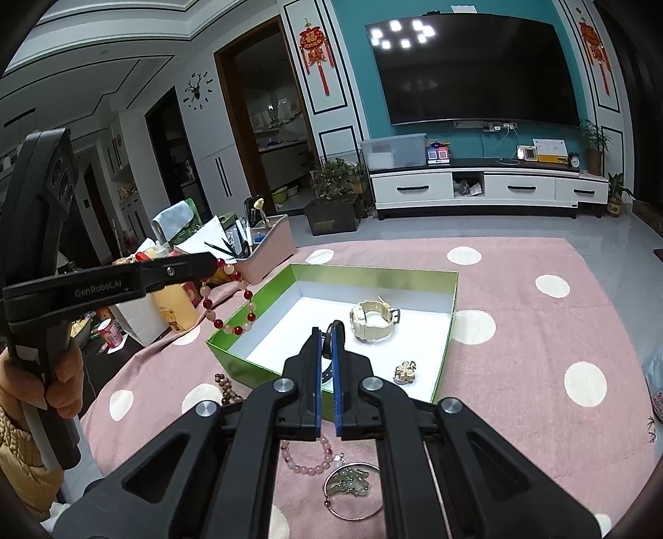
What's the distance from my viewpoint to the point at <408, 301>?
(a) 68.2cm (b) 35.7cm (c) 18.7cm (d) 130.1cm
b
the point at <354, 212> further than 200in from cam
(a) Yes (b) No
b
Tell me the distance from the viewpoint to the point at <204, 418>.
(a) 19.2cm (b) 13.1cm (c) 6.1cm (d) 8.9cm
c
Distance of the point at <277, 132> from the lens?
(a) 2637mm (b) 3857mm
b
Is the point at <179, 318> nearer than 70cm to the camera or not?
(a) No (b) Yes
b
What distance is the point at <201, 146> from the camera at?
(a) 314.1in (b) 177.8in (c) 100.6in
c
